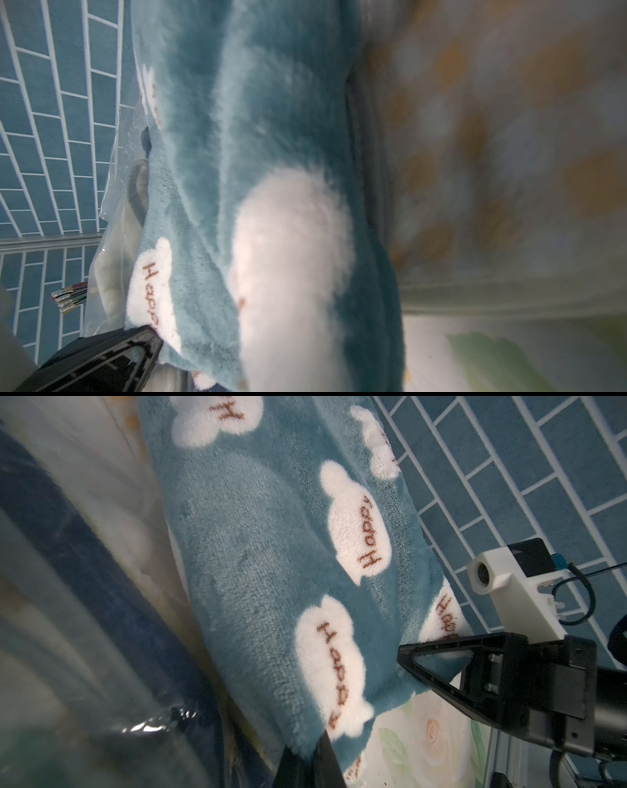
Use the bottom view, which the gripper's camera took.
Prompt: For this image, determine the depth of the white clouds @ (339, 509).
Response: 0.155 meters.

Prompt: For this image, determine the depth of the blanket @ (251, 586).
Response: 0.093 meters.

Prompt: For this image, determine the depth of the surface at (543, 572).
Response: 0.166 meters.

